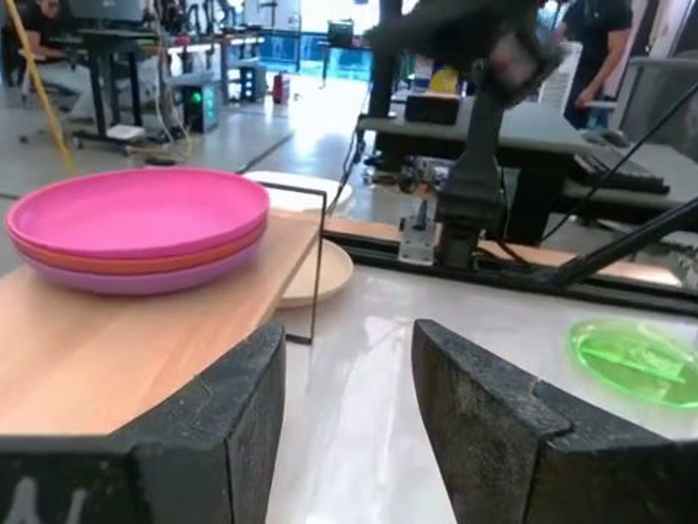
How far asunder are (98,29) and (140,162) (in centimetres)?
110.1

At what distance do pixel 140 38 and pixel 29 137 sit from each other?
1366mm

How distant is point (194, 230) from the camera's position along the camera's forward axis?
1.229 feet

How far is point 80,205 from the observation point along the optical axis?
1.186 feet

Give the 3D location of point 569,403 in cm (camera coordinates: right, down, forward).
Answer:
(3.1, 2.0, 6.9)

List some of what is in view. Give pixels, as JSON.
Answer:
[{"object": "beige plate", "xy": [326, 270]}]

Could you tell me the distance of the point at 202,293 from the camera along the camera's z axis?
33.7cm

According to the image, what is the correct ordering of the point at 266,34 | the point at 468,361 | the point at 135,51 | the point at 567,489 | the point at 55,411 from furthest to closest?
the point at 266,34
the point at 135,51
the point at 55,411
the point at 468,361
the point at 567,489

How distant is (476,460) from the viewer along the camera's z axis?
7.6cm

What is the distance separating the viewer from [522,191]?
98.9 cm

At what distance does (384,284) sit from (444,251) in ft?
0.34

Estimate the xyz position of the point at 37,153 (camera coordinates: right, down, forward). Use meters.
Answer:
(-2.499, -0.869, 3.545)

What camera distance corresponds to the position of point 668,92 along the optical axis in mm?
2037

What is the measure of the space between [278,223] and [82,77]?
422.5 centimetres

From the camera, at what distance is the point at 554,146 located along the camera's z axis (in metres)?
0.94

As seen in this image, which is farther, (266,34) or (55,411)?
(266,34)

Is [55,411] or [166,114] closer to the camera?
[55,411]

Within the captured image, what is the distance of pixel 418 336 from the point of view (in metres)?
0.10
